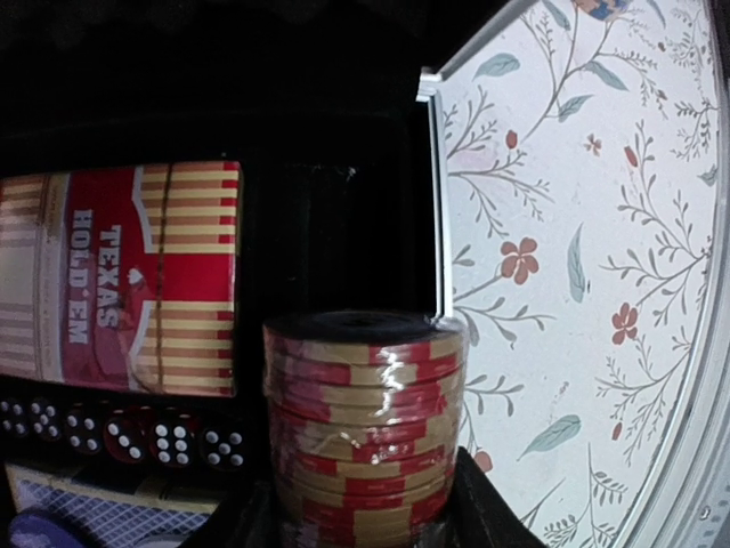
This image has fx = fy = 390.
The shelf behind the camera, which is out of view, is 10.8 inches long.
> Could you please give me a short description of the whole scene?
A dark case holds a striped red and cream box labelled "Texas Hold'em" and a row of dark dice with white dots. In front, a wrapped stack of red and cream chips sits between black gripper fingers. To the right is a white surface decorated with leaves and reddish flowers.
> what depth is the point at (522, 45) at
Answer in mm.
147
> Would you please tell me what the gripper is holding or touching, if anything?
The gripper is holding a plastic-wrapped stack of red and cream poker chips.
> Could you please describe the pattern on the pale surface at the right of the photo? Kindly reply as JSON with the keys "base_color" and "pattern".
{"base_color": "white", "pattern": "floral, with leaves, branches and reddish flowers"}
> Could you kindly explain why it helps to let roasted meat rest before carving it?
Resting lets the juices settle back through the meat, so less is lost when it is carved.
> Distance, the point at (79, 47) to the spot @ (69, 502) in mm?
139
> I want to know how far the point at (414, 400) is from the camera. Answer in mm.
61
> Camera-to-spot @ (69, 502) range in mm?
84
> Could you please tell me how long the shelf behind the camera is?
The shelf behind the camera is 10.8 inches long.
